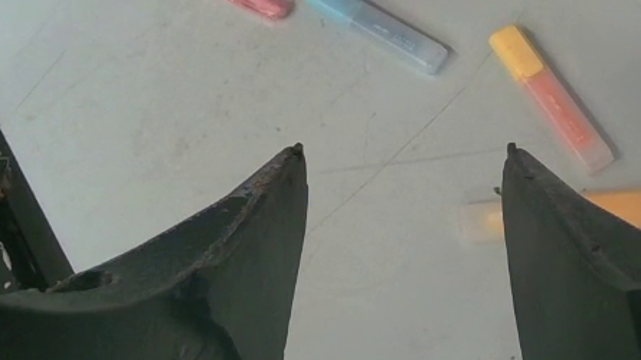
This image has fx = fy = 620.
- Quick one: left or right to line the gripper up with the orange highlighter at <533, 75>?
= right
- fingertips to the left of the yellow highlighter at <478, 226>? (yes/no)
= Yes
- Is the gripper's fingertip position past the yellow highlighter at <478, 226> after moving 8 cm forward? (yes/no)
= No
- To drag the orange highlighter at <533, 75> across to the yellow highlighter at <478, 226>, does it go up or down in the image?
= down
